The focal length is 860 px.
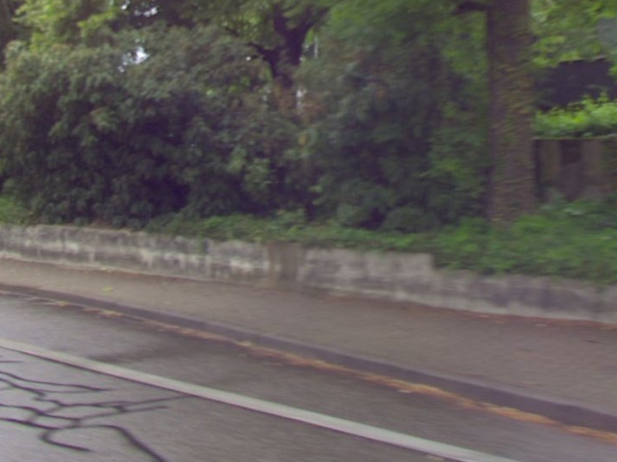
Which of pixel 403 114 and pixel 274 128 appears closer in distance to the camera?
pixel 403 114

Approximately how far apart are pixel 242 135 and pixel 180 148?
1.03 meters

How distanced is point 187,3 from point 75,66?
158 inches

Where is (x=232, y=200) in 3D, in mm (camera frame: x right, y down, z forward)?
(-1193, -476, 13508)

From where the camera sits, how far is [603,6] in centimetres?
1355

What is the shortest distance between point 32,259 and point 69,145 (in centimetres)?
242

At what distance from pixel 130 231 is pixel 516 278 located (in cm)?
719

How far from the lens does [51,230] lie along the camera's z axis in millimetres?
15638

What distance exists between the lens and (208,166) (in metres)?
14.2

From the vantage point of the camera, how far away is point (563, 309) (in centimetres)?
911

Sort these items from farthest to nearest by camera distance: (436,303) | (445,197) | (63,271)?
(63,271) > (445,197) > (436,303)

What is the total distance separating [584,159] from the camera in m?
12.3

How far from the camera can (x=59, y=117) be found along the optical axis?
46.2 ft

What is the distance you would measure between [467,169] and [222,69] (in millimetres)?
5012

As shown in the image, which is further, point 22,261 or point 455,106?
point 22,261

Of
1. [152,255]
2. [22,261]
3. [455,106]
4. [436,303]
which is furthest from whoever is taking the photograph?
[22,261]

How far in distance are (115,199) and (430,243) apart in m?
6.13

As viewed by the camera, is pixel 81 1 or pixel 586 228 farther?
pixel 81 1

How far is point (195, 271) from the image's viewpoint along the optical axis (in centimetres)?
1302

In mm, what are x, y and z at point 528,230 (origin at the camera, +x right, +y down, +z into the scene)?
(2599, -17, 10217)

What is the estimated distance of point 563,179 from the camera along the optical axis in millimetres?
12447

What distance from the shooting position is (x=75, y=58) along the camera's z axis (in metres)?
13.2

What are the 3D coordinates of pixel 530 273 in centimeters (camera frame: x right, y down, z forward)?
(238, 43, 931)
